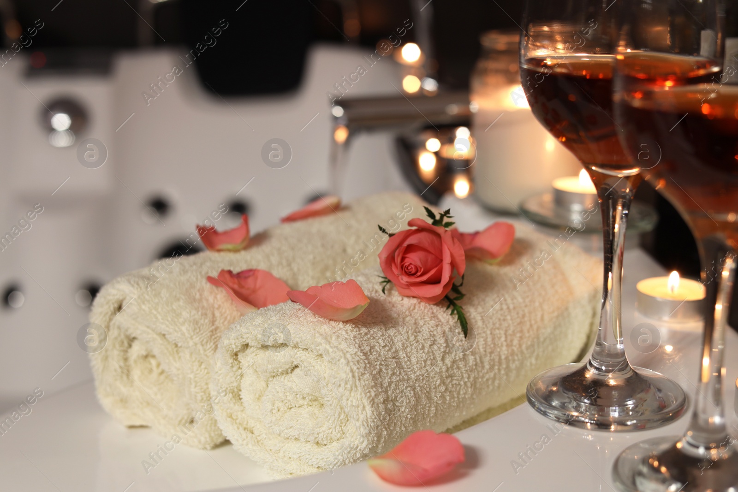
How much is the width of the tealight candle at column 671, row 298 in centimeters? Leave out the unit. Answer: 3.6
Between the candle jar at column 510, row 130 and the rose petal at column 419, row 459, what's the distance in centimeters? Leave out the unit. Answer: 40.0
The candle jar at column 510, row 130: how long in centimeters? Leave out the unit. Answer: 13.4
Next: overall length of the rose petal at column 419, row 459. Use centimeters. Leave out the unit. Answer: 3.7
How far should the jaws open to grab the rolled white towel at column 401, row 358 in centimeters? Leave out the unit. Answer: 7.4
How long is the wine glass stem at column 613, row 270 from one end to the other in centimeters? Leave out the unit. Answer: 8.8
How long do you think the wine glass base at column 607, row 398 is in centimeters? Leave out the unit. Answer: 7.1
